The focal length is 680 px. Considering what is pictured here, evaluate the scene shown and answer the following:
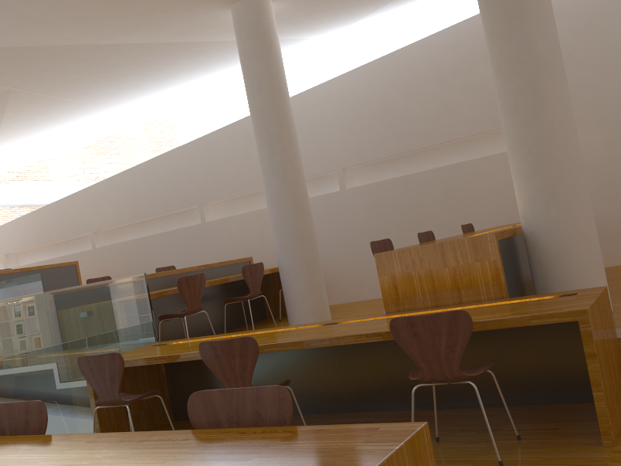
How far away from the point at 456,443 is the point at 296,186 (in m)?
3.72

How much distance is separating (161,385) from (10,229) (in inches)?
301

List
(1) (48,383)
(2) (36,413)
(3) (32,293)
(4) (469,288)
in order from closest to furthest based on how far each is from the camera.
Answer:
(2) (36,413) < (4) (469,288) < (1) (48,383) < (3) (32,293)

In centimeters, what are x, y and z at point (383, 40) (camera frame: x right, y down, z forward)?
(86, -228, 821)

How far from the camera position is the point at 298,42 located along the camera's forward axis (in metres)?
8.39

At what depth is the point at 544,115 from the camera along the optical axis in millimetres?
4230

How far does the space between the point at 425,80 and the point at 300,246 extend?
8.63 ft

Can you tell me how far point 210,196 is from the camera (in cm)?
942

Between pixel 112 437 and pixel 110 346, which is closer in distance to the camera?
pixel 112 437

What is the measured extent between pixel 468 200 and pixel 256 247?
2899mm

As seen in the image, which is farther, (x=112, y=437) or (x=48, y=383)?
(x=48, y=383)

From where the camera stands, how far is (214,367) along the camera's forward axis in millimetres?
3678

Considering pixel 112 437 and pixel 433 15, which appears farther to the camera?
pixel 433 15

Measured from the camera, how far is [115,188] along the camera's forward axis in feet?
33.7

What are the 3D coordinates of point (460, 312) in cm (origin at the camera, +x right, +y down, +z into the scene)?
(66, 35, 304)

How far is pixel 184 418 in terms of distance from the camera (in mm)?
5092

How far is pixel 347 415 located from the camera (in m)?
4.38

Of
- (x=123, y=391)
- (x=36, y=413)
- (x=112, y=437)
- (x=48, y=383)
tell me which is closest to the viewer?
(x=112, y=437)

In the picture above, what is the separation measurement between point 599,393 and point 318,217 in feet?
19.0

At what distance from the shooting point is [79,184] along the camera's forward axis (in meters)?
10.8

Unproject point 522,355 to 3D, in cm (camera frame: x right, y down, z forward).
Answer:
(119, 69, 389)

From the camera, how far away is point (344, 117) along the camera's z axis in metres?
8.38

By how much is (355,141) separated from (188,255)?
9.83ft
